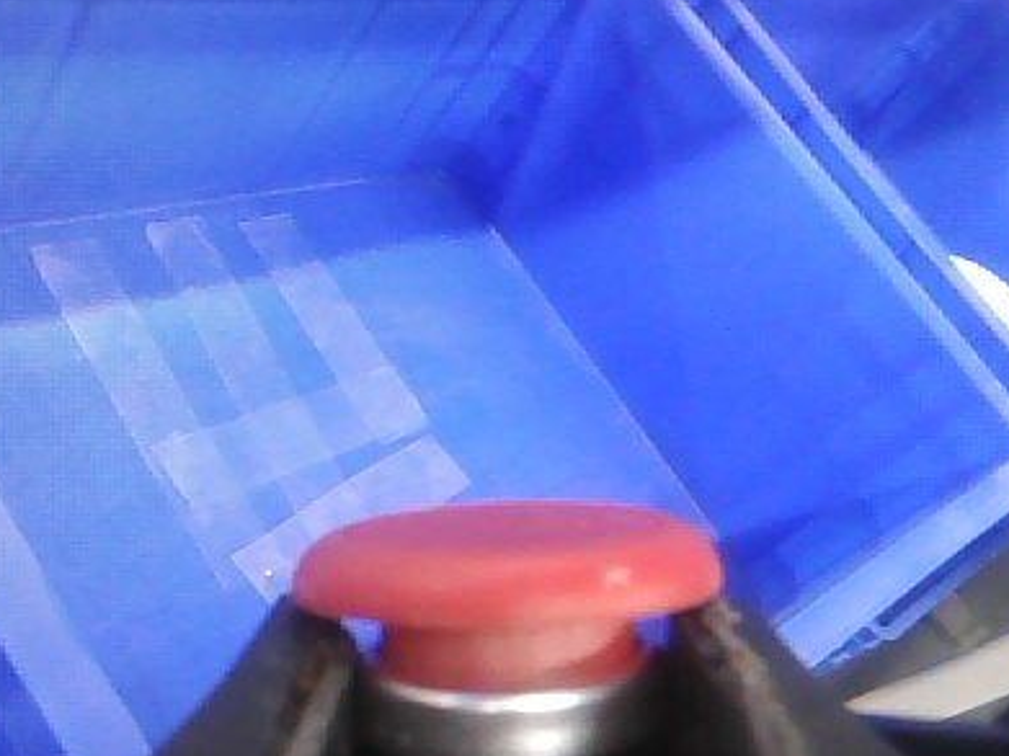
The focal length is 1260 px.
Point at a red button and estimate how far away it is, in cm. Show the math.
Location: (494, 594)
Edges: (295, 596), (716, 596)
Span in the image = 716 - 295 = 421 px
Physical span ≈ 3.1 cm
Depth = focal length * physical span / span in the image = 1260 * 3.1 / 421 = 9.3 cm
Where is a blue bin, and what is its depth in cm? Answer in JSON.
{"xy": [150, 236], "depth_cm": 55.0}
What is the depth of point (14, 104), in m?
0.449
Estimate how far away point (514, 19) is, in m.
0.612
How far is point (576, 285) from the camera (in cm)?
66.6
